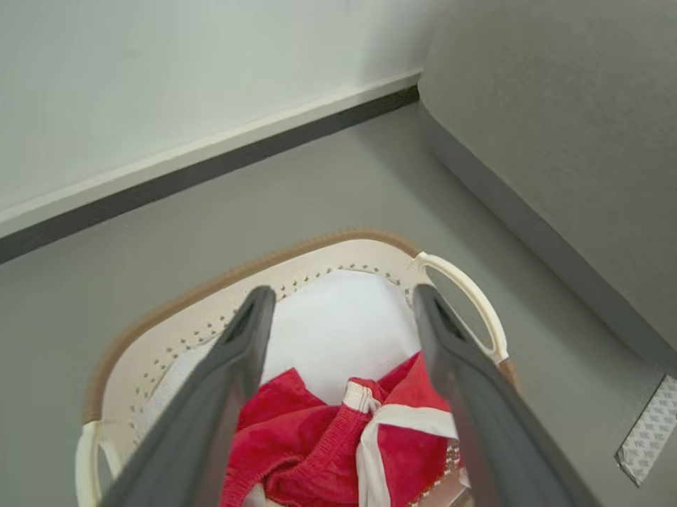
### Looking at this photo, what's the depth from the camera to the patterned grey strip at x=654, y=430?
0.417 m

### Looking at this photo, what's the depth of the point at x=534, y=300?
0.500 m

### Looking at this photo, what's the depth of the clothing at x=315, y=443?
0.264 m

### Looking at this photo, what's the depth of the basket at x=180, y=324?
0.283 m

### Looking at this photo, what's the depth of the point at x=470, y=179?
0.506 m

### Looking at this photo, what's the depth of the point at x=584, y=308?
0.502 m

